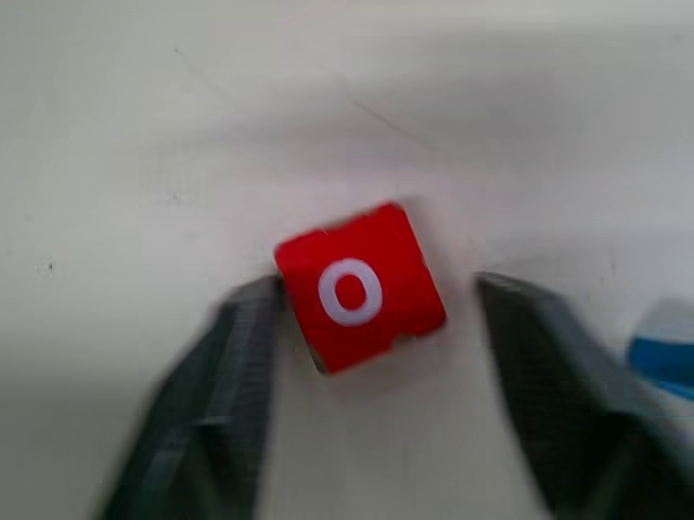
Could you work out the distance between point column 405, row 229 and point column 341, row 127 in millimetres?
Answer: 29
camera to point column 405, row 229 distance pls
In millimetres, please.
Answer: 97
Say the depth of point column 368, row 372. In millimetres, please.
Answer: 94
